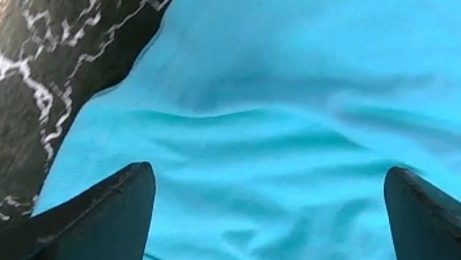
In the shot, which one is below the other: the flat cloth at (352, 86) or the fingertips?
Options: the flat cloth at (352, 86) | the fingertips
the fingertips
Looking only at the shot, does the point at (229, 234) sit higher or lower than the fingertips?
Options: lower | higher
lower
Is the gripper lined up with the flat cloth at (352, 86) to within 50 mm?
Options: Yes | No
No
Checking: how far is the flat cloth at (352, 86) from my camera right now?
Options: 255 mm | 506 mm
255 mm
